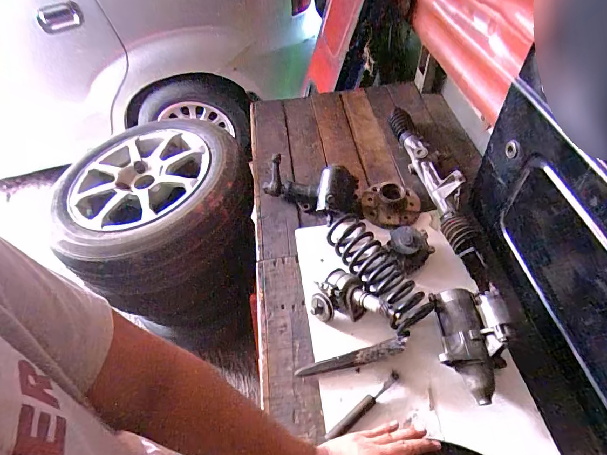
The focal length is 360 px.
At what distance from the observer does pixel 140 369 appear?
1.065 feet

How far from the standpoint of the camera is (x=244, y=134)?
1.857 metres

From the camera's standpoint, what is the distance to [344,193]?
819 millimetres

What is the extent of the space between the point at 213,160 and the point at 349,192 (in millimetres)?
429

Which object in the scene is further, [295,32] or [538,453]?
[295,32]

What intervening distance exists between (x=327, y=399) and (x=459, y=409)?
226 millimetres

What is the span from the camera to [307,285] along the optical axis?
0.814 m

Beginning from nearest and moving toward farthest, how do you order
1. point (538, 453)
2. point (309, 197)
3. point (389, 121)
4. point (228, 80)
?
1. point (538, 453)
2. point (309, 197)
3. point (389, 121)
4. point (228, 80)

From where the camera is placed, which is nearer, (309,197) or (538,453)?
(538,453)

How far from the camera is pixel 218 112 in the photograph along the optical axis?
1.843m

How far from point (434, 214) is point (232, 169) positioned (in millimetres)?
551

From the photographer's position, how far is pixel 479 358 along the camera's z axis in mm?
605

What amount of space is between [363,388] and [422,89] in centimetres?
96.2

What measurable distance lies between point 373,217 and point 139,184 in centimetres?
68.8

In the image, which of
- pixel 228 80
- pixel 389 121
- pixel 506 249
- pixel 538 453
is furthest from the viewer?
pixel 228 80

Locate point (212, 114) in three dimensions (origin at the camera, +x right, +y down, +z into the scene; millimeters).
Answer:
(-485, -608, 1927)

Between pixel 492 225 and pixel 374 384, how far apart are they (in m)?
0.401

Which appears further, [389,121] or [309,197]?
[389,121]

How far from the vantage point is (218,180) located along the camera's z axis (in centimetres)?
95.9

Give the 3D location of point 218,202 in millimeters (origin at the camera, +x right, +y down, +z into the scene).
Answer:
(-222, -64, 938)

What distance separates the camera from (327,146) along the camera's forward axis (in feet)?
3.477

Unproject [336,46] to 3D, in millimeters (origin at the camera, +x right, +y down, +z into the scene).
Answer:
(135, -730, 1452)

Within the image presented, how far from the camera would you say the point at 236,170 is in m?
1.021
